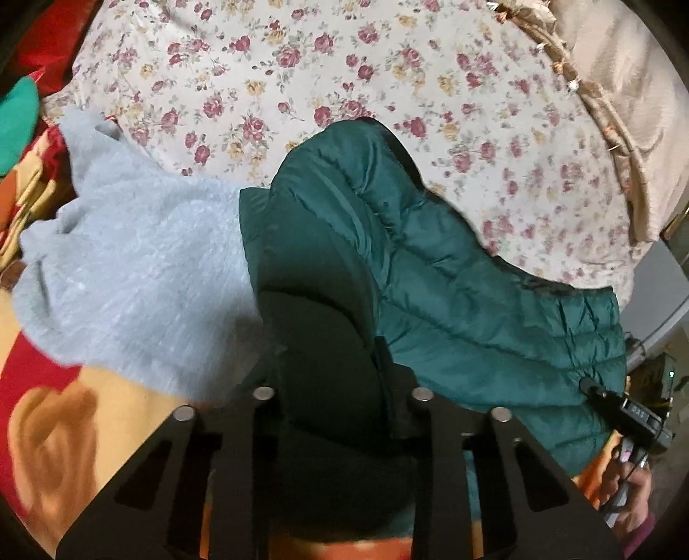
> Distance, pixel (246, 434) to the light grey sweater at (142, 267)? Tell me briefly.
Best guess: 153 mm.
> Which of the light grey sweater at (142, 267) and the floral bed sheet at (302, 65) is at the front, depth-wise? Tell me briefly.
Closer: the light grey sweater
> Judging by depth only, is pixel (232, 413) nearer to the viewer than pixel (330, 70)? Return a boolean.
True
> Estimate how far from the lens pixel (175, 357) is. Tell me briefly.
148 mm.
